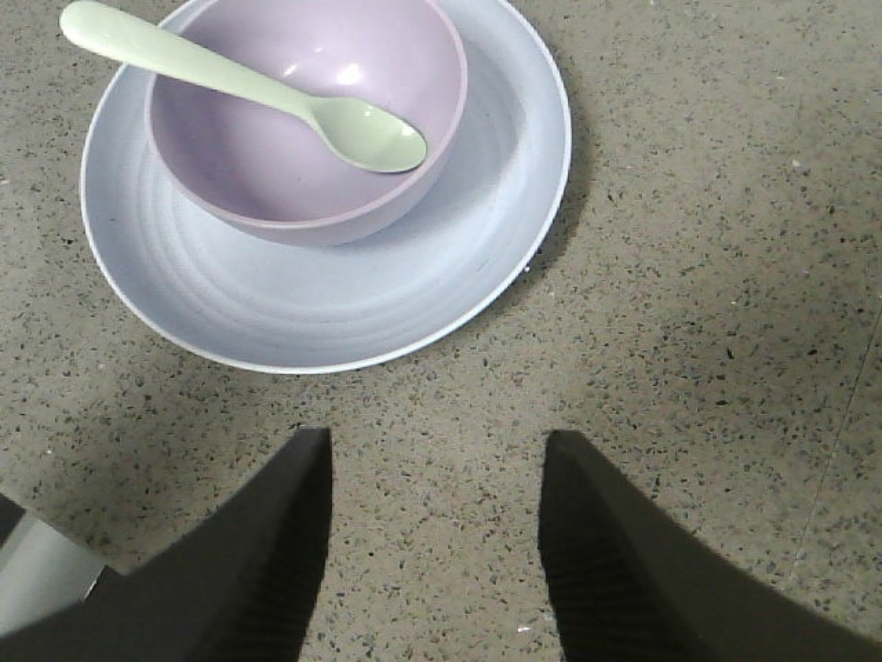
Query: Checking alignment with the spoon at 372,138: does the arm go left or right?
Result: Left, that's it.
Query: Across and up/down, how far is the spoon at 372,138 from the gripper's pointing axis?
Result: Move 3.1 centimeters left and 3.0 centimeters up.
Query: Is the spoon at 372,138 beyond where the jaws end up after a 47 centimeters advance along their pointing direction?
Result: no
